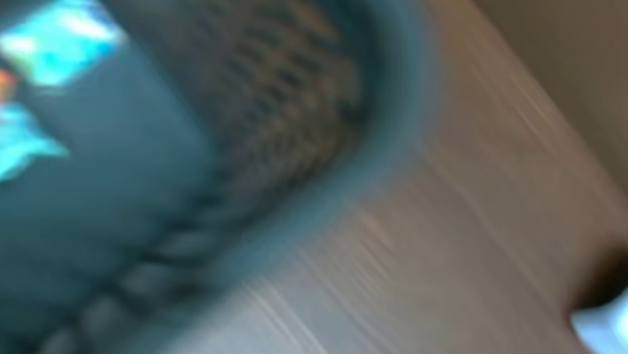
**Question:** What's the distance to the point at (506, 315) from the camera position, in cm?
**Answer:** 57.4 centimeters or so.

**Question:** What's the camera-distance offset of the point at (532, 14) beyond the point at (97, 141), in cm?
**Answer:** Looks like 17.7 centimeters.

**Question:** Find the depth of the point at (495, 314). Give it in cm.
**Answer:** Its depth is about 57.0 centimeters.

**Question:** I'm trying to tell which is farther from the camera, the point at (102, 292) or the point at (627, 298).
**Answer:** The point at (627, 298) lies farther out.

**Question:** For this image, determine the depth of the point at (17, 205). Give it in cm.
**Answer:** I'd estimate 41.1 centimeters.

